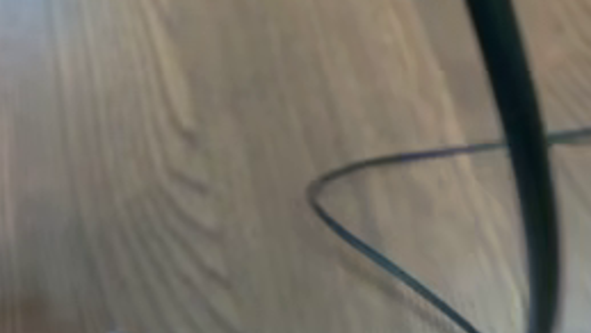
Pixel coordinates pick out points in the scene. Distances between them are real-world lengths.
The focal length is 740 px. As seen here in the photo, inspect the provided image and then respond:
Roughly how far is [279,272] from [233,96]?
4.87 inches

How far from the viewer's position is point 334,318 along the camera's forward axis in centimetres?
43.0

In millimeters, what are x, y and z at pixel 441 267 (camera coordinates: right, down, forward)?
(86, 59, 428)

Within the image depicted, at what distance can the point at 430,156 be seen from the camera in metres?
0.454

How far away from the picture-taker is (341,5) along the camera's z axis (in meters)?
0.509

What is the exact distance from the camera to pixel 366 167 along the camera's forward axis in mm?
460

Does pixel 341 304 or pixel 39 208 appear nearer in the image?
pixel 341 304

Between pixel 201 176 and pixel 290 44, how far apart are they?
108 millimetres

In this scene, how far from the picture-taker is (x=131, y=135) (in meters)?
0.501

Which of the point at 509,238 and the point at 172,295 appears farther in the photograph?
the point at 172,295

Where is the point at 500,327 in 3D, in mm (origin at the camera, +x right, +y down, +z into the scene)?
(116, 90, 408)

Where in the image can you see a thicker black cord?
(496, 49)

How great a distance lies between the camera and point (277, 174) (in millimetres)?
470

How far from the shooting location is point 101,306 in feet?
1.512

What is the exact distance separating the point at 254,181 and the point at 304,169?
0.105 ft

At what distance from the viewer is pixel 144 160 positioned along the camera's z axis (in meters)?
0.492

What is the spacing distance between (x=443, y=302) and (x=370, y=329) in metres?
0.044
